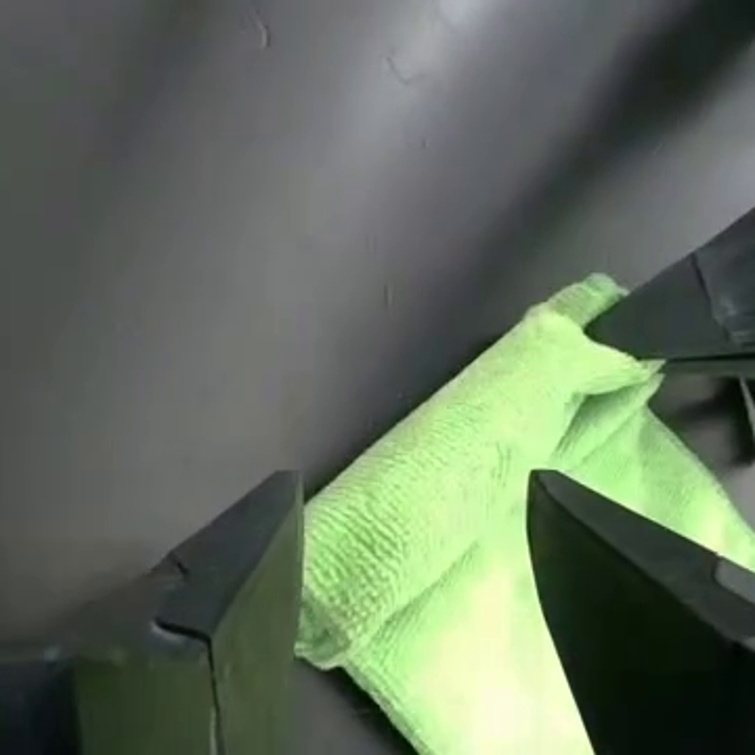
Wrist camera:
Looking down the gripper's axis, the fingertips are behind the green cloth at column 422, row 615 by 3.5cm.
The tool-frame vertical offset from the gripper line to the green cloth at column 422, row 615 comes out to 5.3cm down.
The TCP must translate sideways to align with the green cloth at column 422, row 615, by 0.6cm to the right.
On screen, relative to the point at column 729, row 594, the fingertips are higher.
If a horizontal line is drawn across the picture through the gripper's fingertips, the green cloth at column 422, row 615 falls below it.
